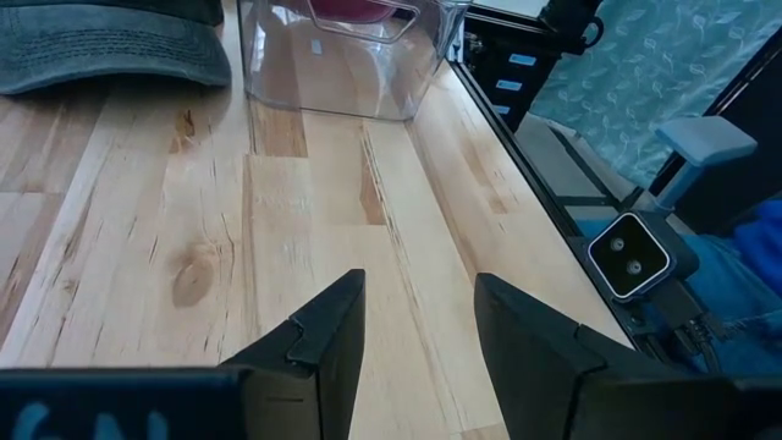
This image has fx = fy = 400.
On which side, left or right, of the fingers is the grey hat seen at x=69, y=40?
It's left for the grey hat seen at x=69, y=40.
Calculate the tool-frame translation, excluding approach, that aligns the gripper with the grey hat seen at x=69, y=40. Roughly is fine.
It's 21 cm to the left and 8 cm up in the gripper's frame.
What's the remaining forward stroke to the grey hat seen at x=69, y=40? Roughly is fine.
Close to 17 cm.
